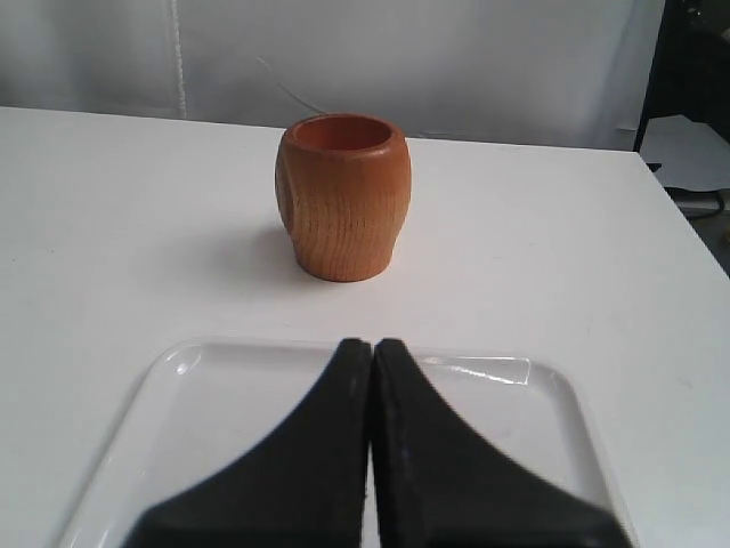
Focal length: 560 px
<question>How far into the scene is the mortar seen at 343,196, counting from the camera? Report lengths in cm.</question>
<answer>about 39.0 centimetres</answer>
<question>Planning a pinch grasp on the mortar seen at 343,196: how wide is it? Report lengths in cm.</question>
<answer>about 10.0 centimetres</answer>
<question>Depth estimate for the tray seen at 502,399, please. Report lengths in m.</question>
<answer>about 0.349 metres</answer>
